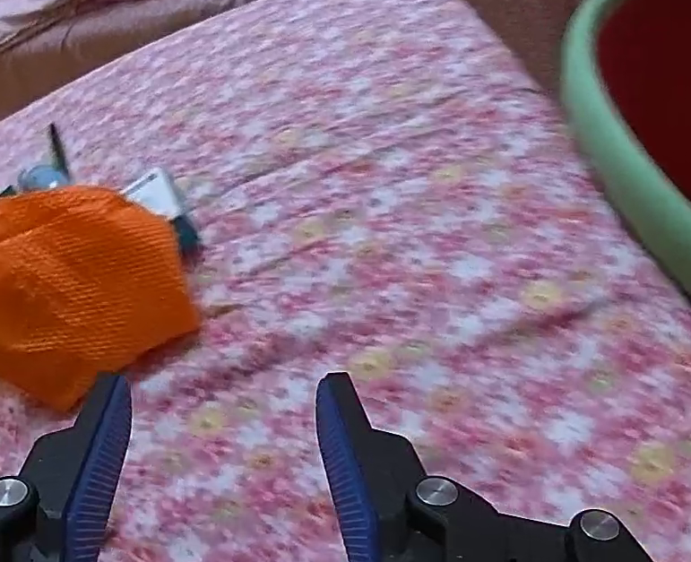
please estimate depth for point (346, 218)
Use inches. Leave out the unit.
8.7

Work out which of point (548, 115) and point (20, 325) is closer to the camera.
point (20, 325)

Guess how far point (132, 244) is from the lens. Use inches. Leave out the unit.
7.5

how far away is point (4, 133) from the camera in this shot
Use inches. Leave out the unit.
15.4

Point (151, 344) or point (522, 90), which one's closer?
point (151, 344)

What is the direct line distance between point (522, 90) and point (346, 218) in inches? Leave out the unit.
4.1

